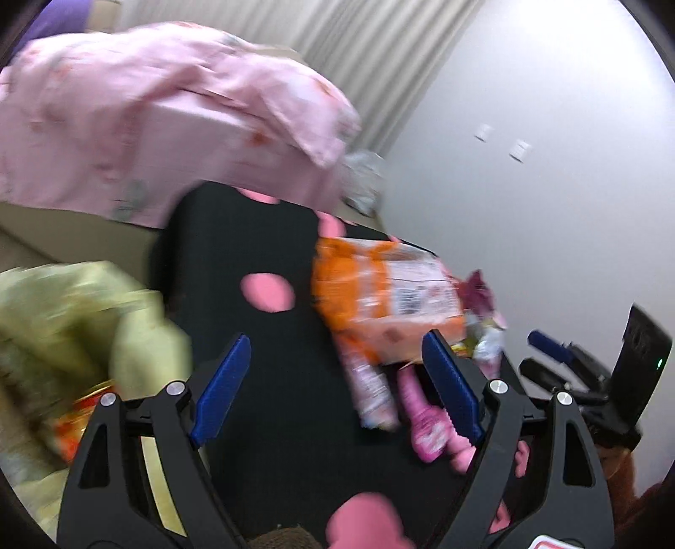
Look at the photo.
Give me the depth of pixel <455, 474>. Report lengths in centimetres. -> ~17.1 cm
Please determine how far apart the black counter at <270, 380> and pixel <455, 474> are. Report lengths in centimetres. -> ~20.1 cm
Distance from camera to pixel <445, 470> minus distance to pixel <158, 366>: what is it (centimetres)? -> ~4.7 cm
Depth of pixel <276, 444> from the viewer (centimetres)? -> ~13.4 cm
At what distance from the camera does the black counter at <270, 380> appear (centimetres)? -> ~16.7 cm
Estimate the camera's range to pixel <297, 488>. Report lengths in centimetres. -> ~11.6 cm
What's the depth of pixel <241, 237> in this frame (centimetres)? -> ~25.8 cm
